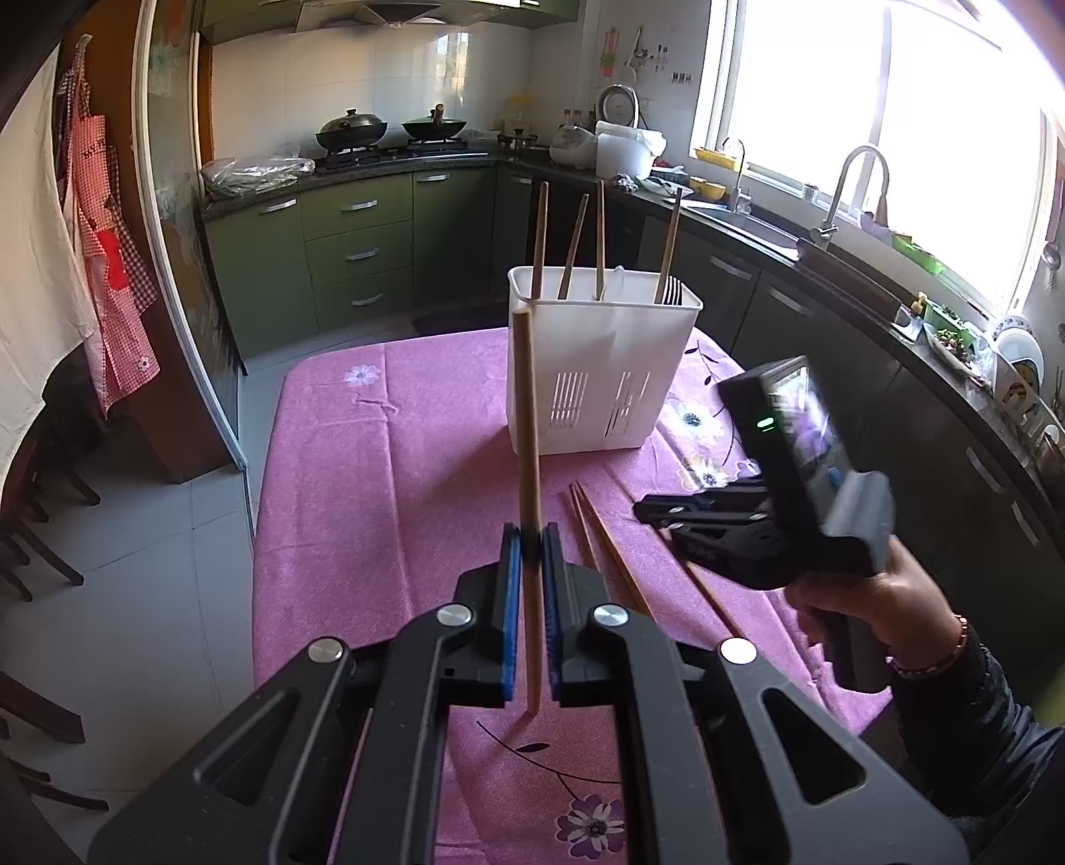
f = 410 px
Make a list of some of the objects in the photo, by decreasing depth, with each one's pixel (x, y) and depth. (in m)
- black wok: [424, 130], 1.437 m
- gas stove: [345, 159], 1.361 m
- black wok: [355, 129], 1.229 m
- yellow bowl: [727, 162], 1.179 m
- yellow bowl: [711, 191], 1.156 m
- metal sink: [762, 231], 1.068 m
- clear plastic bag: [226, 177], 0.990 m
- white plastic basket: [605, 370], 0.312 m

